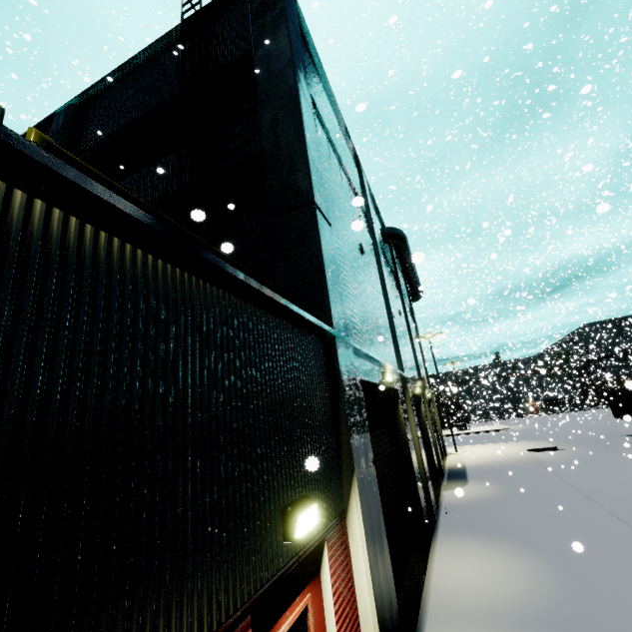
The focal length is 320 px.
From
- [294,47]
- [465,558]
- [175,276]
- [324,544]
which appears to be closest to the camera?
[175,276]

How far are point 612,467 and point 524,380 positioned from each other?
5712 cm

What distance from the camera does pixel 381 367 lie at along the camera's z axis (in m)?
9.00

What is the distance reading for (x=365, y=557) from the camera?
4.10m

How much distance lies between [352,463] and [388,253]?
1825 cm

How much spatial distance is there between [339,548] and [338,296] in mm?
3762

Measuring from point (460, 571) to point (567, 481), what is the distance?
9409mm

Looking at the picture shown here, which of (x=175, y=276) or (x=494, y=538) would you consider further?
(x=494, y=538)

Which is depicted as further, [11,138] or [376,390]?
[376,390]

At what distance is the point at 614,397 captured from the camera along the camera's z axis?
21477 mm

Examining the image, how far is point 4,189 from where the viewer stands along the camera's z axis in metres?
1.50

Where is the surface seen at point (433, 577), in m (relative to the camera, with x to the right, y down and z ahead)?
(2.66, 5.91, 7.18)

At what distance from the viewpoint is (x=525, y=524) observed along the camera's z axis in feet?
31.1

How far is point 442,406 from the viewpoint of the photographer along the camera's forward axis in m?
56.1

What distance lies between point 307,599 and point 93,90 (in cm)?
1458

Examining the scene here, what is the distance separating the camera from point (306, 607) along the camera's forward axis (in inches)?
125

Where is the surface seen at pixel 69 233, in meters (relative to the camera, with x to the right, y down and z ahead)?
(-1.34, -0.45, 1.74)

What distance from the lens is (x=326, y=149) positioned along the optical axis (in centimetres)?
1004

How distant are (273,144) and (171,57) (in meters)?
6.02

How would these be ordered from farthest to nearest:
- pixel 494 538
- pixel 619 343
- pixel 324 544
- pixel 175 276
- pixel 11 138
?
pixel 619 343 → pixel 494 538 → pixel 324 544 → pixel 175 276 → pixel 11 138

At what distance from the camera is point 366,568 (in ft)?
13.3

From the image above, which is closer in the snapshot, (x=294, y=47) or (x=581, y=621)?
(x=581, y=621)

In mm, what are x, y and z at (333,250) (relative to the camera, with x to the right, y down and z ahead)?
(359, -1301, 6327)
